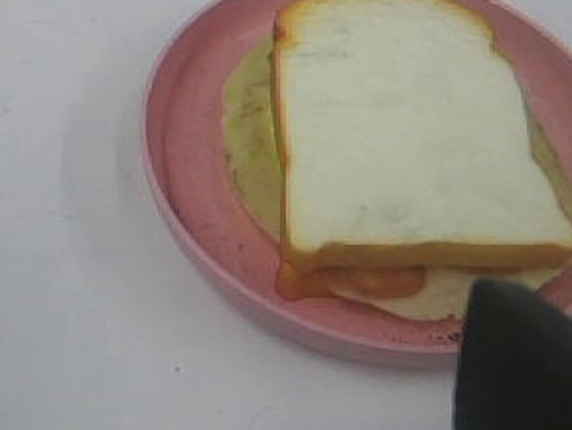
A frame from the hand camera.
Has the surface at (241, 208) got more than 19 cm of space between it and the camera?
yes
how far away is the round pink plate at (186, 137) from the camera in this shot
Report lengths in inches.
17.4 in
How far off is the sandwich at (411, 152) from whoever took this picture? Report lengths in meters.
0.397 m
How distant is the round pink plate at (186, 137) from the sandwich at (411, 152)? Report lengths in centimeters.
10.6 cm
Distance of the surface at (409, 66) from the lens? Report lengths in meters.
0.423 m
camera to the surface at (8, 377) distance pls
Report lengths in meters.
0.384 m
